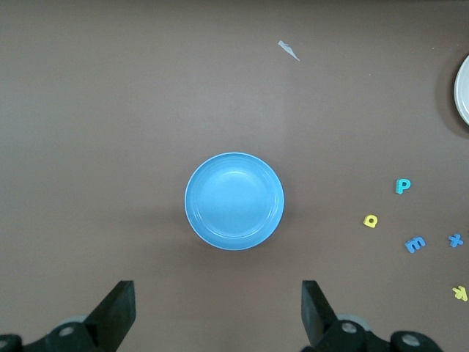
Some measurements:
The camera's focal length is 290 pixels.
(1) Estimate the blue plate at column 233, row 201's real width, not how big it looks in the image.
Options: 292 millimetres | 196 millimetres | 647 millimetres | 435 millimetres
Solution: 196 millimetres
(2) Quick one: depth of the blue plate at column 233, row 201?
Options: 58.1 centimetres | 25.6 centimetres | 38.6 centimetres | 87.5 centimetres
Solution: 58.1 centimetres
